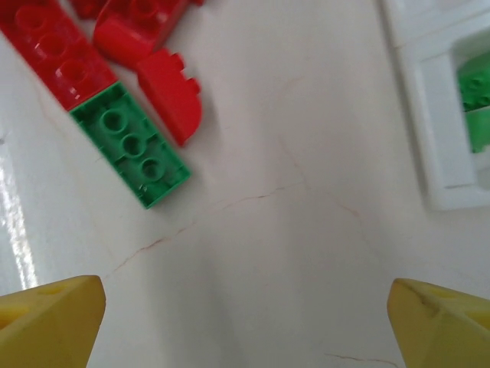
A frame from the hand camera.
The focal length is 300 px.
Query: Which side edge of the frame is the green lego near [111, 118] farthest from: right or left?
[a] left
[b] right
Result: b
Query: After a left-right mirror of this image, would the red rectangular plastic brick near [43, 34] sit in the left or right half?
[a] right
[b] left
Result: a
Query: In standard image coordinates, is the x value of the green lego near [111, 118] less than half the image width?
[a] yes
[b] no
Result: a
